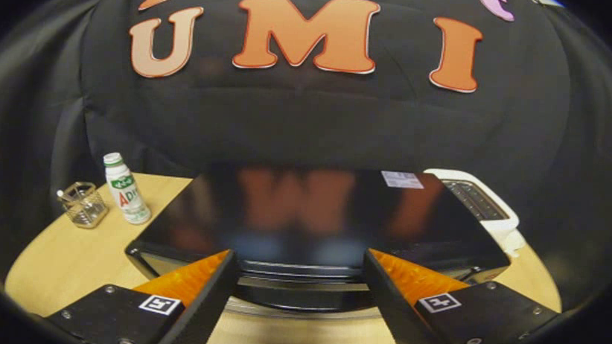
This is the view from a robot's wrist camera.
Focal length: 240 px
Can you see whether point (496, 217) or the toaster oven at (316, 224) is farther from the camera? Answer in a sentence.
Between point (496, 217) and the toaster oven at (316, 224), the more distant from the lens is point (496, 217).

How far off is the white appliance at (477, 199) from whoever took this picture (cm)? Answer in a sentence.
Relative to the camera, the white appliance at (477, 199) sits at a depth of 41.1 cm.

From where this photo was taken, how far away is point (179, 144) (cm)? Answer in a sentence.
Along the camera's viewing axis, point (179, 144) is 86.8 cm out.

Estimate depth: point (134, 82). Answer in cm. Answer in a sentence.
The z-distance from the camera to point (134, 82) is 75.6 cm.

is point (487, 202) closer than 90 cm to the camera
Yes.

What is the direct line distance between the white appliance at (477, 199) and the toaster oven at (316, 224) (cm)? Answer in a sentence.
The distance of the white appliance at (477, 199) from the toaster oven at (316, 224) is about 38.4 cm.

